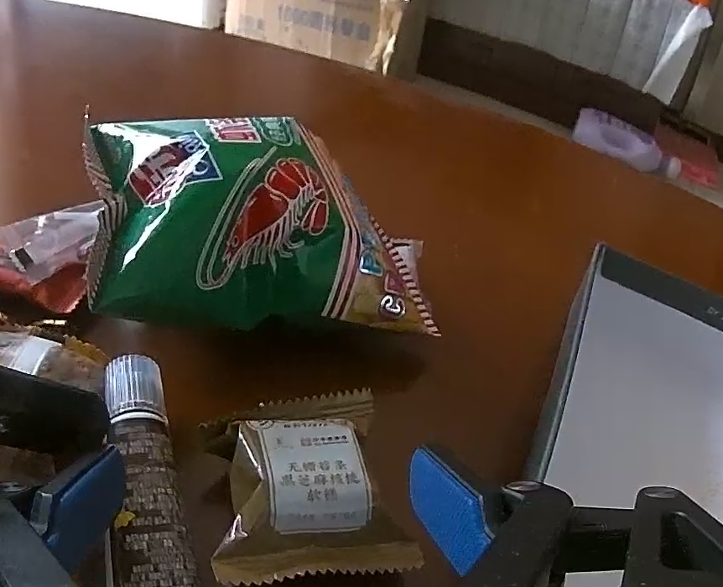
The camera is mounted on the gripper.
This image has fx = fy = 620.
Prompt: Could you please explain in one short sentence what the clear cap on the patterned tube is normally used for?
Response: A cap like that is normally used to close the tube and protect what is inside.

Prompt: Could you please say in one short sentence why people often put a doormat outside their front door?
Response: People use a doormat to wipe dirt and water off their shoes before going inside.

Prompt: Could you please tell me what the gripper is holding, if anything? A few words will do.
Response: Nothing; its jaws look open.

Prompt: Who is nearer to the camera, pixel (438, 198) or pixel (184, 534)?
Response: pixel (184, 534)

Prompt: Which one is more in the foreground, pixel (138, 568) or pixel (502, 75)?
Response: pixel (138, 568)

Prompt: Given the grey box located at (576, 350) and the tan packet located at (314, 506), return the one farther from the camera.
Response: grey box

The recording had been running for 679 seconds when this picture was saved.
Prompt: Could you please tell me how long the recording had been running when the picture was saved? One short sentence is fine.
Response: The recording had been running for 679 seconds.

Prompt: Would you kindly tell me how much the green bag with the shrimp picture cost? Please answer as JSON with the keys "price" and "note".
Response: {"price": null, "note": "I can't tell the price from the photo."}

